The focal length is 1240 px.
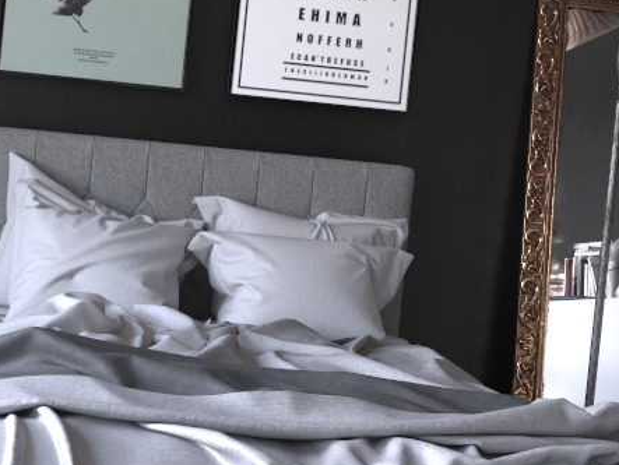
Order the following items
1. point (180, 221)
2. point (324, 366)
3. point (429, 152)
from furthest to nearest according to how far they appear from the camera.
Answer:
point (429, 152)
point (180, 221)
point (324, 366)

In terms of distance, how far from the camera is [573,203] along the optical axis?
5461mm

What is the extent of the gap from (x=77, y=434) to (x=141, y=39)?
8.67ft

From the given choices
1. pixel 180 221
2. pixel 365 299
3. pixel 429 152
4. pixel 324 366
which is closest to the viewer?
pixel 324 366

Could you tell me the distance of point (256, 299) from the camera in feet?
14.9

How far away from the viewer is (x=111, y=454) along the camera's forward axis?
2714mm

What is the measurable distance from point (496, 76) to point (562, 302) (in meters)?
1.01

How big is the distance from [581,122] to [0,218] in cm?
251

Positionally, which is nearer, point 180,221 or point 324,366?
point 324,366

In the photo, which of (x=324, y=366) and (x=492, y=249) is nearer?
(x=324, y=366)

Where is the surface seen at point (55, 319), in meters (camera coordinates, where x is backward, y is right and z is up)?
(-3.54, -0.73, -0.25)

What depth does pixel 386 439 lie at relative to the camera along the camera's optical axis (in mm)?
2974

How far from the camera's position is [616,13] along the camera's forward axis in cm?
550

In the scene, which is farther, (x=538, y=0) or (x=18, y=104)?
(x=538, y=0)

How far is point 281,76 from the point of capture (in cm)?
521

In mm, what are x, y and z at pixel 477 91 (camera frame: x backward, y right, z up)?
(-5445, 725, 615)

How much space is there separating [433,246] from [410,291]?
220mm

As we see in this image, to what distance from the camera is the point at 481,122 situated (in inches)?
215

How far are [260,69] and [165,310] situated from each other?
1514mm

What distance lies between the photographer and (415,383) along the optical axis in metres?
3.41

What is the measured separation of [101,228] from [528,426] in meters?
2.02

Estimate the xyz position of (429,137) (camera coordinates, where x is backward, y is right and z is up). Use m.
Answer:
(-5.42, 0.52, 0.41)

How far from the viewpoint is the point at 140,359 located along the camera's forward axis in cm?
313
